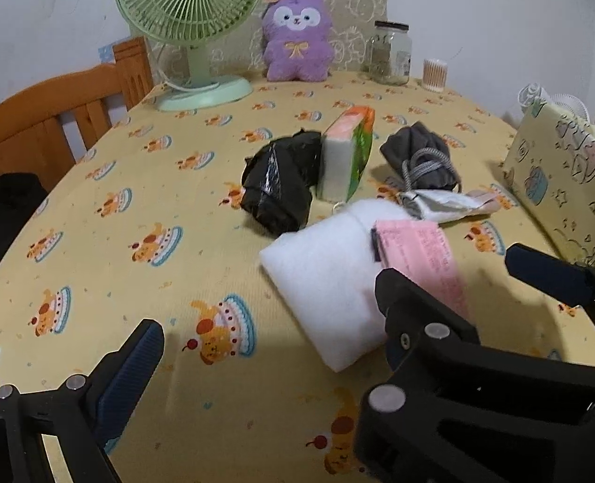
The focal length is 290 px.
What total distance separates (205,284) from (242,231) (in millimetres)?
48

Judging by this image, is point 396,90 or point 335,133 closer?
point 335,133

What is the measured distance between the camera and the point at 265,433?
97 millimetres

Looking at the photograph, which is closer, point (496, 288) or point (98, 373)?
point (98, 373)

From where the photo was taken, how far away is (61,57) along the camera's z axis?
16.48 inches

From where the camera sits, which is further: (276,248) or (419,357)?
(276,248)

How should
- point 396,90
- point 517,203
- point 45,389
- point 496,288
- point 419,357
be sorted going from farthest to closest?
point 396,90
point 517,203
point 496,288
point 45,389
point 419,357

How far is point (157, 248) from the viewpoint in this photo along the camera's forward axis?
0.17 m

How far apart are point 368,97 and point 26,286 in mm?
507

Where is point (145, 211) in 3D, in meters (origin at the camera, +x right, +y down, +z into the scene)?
(-0.119, -0.024, 0.204)

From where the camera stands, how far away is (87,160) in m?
0.28

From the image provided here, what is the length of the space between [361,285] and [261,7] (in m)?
0.63

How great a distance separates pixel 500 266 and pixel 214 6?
434 mm

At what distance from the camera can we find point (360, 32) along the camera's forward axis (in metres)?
0.53

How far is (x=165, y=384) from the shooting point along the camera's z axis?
0.11 metres

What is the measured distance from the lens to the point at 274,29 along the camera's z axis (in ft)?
1.49

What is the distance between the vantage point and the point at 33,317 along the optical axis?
0.12 m

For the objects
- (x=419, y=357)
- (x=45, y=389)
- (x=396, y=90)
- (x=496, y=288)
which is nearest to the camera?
(x=419, y=357)

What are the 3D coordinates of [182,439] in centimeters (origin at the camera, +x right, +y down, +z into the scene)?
(-4.6, 8.3, 9.2)

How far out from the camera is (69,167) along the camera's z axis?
0.62 metres

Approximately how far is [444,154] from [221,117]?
0.942 ft

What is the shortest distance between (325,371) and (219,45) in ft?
2.18

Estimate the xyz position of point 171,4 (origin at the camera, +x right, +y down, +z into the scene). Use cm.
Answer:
(-15.1, -30.2, 24.5)
